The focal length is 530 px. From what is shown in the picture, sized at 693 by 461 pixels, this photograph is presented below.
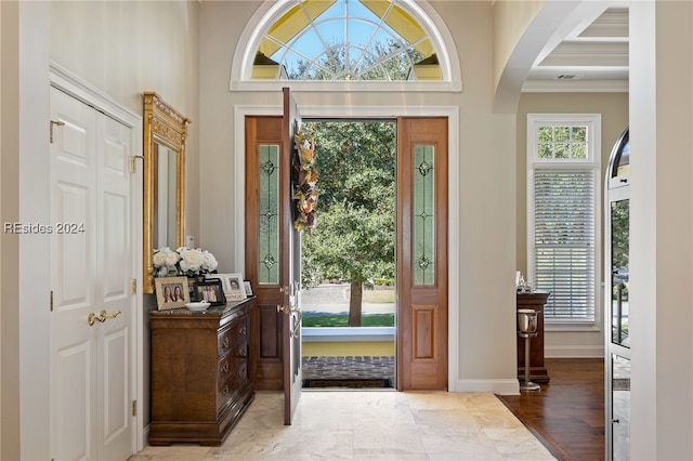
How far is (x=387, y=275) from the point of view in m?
8.79

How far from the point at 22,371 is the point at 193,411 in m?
1.75

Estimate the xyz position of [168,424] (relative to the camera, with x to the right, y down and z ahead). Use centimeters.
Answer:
(-114, 125, 338)

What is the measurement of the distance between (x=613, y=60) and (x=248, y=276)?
4421 mm

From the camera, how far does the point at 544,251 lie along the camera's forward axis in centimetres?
619

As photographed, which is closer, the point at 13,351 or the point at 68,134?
the point at 13,351

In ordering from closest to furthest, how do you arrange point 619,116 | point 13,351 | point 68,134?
1. point 13,351
2. point 68,134
3. point 619,116

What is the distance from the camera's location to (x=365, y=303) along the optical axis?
9.42 meters

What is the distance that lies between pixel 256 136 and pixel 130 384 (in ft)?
8.01

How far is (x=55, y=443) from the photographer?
236 centimetres

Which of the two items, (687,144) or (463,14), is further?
(463,14)

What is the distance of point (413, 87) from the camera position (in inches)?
187

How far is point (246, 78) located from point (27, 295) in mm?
3408

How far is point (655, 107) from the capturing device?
1.91 metres

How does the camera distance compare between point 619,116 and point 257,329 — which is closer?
point 257,329

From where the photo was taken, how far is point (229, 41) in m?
4.75

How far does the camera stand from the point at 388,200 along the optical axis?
862 cm

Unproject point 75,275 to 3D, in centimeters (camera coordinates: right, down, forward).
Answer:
(-133, 22, 258)

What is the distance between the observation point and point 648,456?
194 cm

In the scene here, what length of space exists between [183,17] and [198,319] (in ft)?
8.10

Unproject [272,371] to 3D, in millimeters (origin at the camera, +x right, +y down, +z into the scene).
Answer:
(-669, 1274, 4746)

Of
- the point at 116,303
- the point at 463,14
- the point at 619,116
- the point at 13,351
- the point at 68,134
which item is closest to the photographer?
the point at 13,351

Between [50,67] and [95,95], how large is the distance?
0.42 meters
